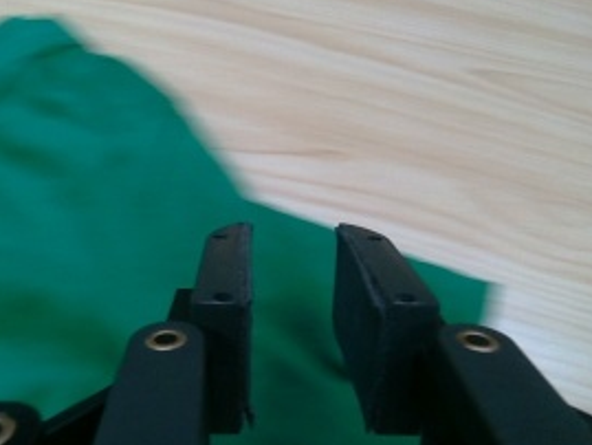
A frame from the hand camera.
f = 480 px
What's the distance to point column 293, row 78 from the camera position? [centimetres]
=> around 19.8 cm
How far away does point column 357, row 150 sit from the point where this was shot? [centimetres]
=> around 18.1 cm
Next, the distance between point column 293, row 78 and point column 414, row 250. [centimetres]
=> around 8.7 cm
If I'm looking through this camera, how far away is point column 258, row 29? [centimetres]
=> around 21.2 cm
